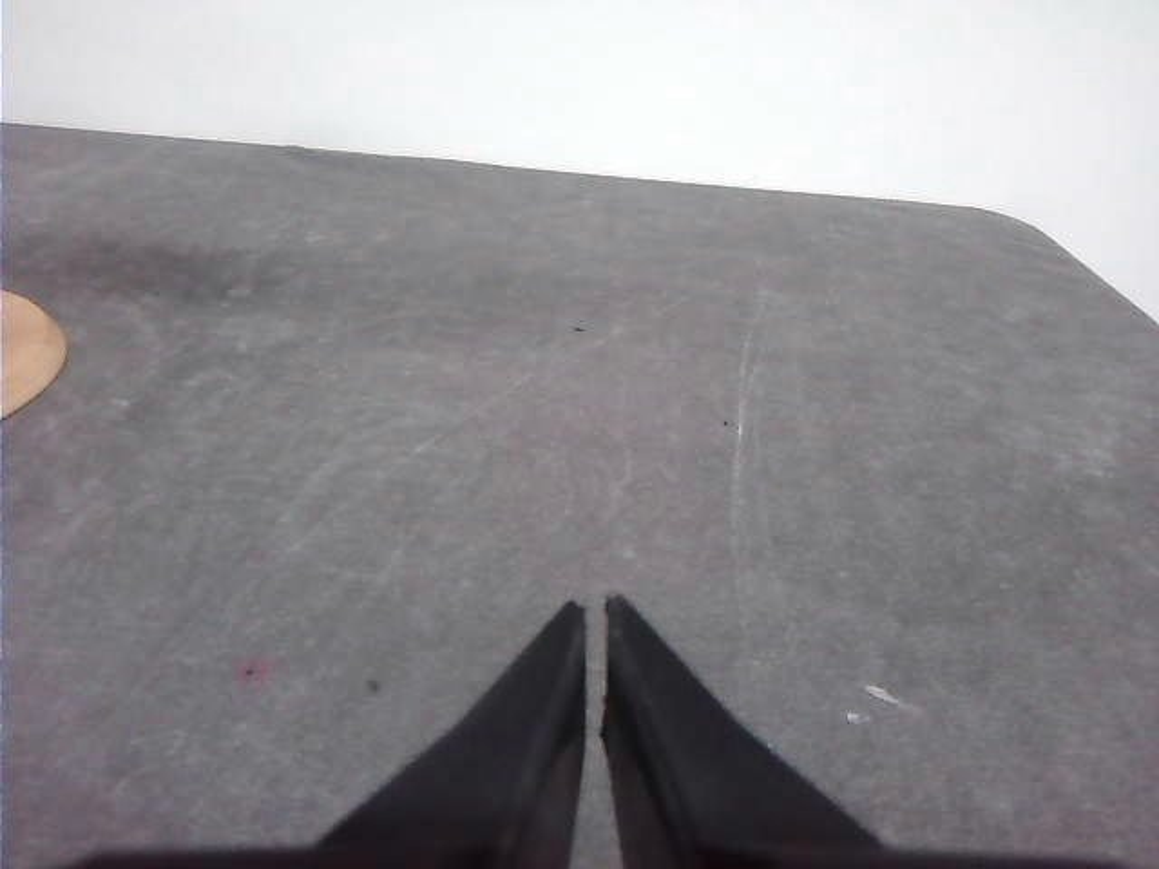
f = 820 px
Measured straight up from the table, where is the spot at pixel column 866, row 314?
It's 0 centimeters up.
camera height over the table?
It's 20 centimeters up.
